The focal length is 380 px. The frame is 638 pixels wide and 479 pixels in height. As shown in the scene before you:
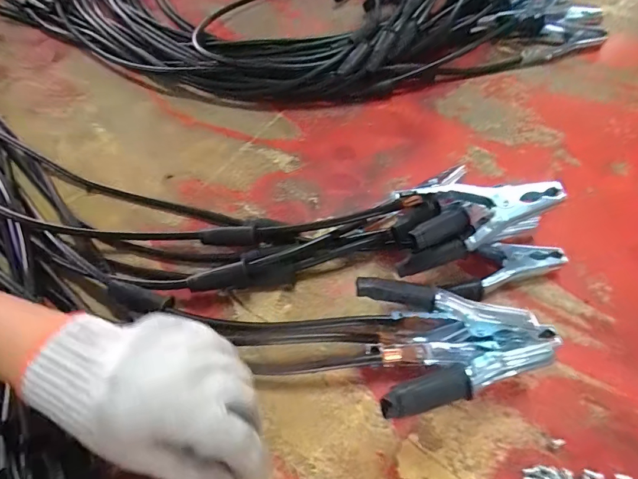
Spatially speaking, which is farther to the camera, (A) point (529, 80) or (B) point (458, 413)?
(A) point (529, 80)

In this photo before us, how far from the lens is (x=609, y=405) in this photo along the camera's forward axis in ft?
0.989

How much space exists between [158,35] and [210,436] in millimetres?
664

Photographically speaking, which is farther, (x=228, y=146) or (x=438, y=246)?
(x=228, y=146)

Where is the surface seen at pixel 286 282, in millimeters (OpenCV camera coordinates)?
(-33, 44, 381)

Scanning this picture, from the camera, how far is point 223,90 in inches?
21.54

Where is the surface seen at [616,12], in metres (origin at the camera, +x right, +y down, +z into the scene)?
(0.491, -0.374, 0.620)

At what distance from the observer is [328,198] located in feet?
1.445

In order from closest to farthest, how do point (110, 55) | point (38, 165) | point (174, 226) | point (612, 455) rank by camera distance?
1. point (612, 455)
2. point (174, 226)
3. point (38, 165)
4. point (110, 55)

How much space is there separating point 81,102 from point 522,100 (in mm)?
648

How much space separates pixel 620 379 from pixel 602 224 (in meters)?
0.164

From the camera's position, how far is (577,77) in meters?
0.532

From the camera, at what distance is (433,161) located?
46.0 cm

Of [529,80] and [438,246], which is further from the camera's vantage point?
[529,80]

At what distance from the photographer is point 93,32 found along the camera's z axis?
65.7cm

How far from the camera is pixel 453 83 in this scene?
537mm

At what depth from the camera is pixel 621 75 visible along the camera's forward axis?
0.534m

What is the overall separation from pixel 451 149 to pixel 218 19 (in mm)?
484

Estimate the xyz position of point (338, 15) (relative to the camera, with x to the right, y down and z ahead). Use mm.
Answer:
(36, -417, 699)

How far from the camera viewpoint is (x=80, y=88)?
598 millimetres

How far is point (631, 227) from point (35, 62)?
37.38 inches

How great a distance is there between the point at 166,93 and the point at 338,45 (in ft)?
0.872

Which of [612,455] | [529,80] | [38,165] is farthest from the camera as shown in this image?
[529,80]
